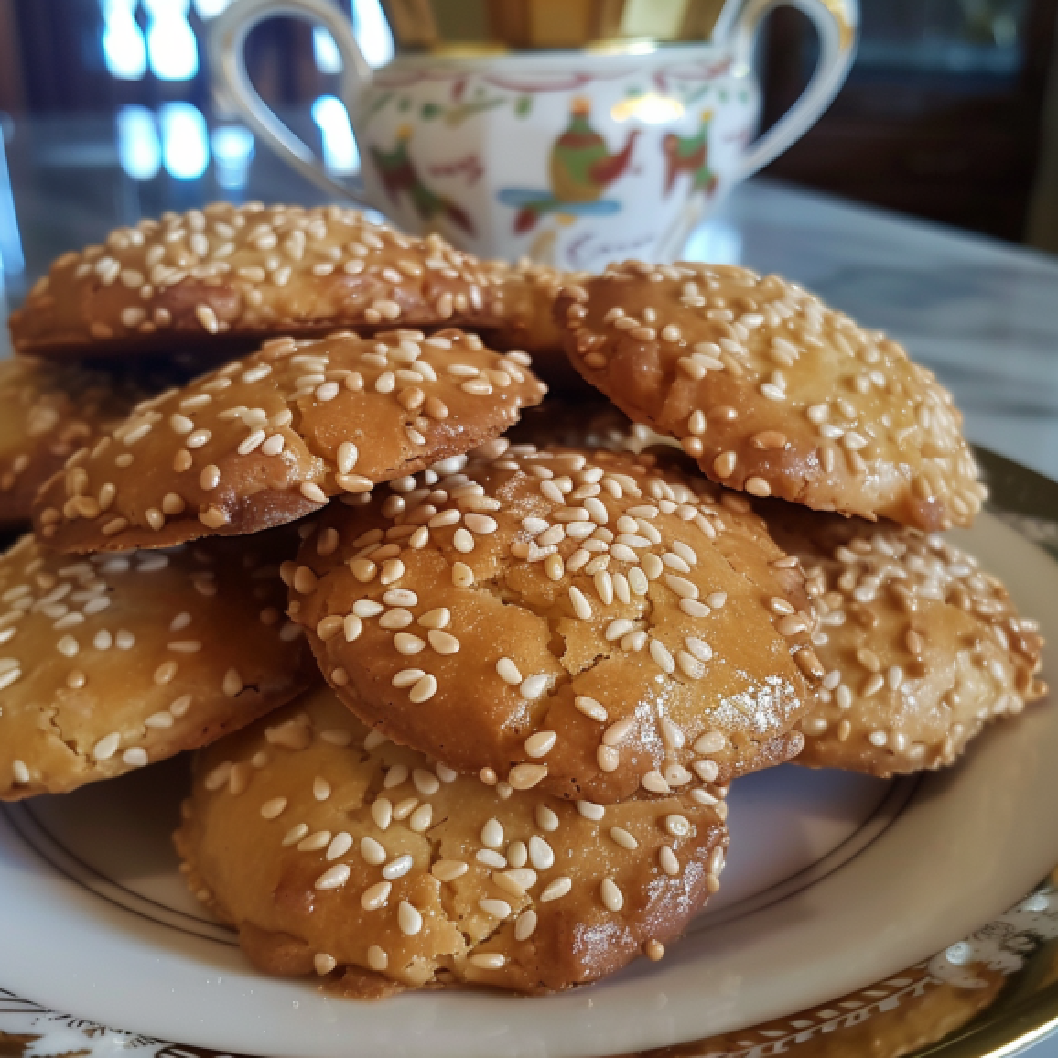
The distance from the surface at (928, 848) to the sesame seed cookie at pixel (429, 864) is 2.4 inches.
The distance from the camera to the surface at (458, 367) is 7.9 inches.
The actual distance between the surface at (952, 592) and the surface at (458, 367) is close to 2.9 inches.
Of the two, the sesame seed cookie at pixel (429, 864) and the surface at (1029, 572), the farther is the surface at (1029, 572).
